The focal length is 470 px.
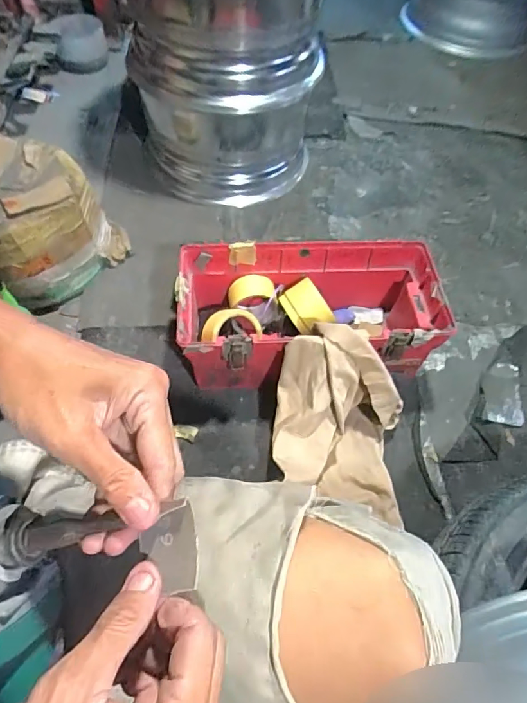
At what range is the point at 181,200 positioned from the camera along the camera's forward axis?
1.101 meters

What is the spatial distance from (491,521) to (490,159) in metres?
1.014

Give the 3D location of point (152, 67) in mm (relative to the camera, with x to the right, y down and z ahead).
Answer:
(-214, -548, 912)

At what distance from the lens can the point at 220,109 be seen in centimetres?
90.0

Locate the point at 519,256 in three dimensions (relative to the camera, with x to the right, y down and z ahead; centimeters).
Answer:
(55.8, -20.6, 101.4)

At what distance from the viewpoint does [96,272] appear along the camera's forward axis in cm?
96.0

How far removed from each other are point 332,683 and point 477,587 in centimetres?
32.2

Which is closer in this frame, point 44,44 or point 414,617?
point 414,617

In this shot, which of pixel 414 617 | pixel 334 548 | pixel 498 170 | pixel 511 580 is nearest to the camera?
pixel 414 617

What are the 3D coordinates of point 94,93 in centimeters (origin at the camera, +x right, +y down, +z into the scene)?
(-50.0, -76.4, 140.2)

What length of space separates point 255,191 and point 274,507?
903 millimetres

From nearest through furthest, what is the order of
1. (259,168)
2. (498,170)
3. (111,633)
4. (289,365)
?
(111,633)
(289,365)
(259,168)
(498,170)

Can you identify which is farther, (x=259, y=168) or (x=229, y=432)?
(x=259, y=168)

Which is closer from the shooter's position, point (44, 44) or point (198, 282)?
point (198, 282)

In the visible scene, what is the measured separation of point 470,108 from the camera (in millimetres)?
1405

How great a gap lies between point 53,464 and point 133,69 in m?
0.886

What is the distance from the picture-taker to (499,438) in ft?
2.587

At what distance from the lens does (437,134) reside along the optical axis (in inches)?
48.86

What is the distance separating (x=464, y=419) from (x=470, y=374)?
100mm

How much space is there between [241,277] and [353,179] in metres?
0.533

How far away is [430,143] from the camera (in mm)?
1203

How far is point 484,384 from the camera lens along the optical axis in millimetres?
843

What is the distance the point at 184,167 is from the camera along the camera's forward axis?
1.071 metres
